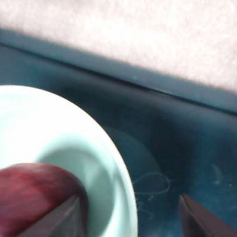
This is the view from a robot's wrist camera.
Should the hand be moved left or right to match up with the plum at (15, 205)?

left

